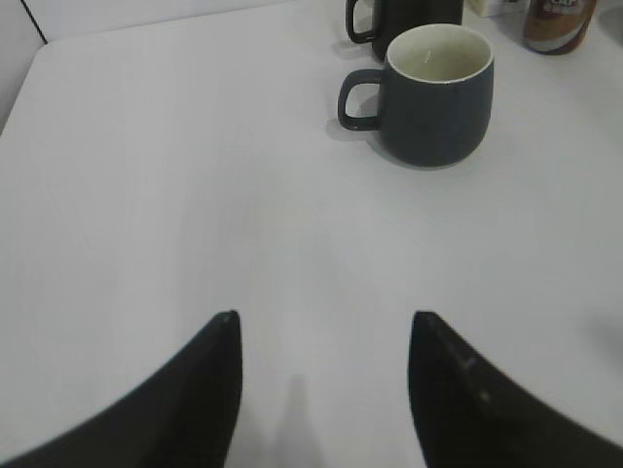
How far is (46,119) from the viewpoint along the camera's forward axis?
48.6 cm

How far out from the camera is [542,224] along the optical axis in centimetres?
34.6

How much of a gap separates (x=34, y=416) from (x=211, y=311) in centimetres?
11.9

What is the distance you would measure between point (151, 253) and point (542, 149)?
322 mm

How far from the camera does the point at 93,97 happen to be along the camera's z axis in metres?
0.504

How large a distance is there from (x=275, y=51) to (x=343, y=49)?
74mm

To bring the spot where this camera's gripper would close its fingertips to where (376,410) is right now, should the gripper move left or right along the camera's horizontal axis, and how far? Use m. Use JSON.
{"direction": "right", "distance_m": 0.034}

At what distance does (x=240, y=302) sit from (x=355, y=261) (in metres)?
0.085

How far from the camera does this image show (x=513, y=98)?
0.440 metres

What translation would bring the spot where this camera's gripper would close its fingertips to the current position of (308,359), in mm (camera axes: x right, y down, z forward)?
(-5, 52, 177)

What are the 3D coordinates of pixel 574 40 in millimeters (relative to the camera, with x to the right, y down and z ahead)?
(253, -170, 465)

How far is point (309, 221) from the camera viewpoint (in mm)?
368

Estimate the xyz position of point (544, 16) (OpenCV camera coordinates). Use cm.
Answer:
(22.0, -19.0, 45.6)

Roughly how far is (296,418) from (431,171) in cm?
21.9

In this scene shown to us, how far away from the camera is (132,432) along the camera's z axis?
0.228 ft

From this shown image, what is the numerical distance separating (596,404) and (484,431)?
0.244 meters

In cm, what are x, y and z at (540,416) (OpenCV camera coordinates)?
(3.5, 3.0, 7.4)

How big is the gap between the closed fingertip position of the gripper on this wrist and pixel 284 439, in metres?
0.173

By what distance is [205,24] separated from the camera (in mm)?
583

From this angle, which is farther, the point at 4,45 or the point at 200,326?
the point at 4,45

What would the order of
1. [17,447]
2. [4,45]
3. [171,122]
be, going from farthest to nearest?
[4,45] → [171,122] → [17,447]

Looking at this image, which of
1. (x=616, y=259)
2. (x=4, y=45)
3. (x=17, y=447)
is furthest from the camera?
(x=4, y=45)

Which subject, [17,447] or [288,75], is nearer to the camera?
[17,447]

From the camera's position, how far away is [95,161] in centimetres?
43.7

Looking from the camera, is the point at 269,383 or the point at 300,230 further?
the point at 300,230

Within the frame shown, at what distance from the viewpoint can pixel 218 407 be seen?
9.8 centimetres

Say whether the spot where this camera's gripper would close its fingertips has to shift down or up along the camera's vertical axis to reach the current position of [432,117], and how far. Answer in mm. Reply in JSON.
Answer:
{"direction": "up", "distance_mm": 109}
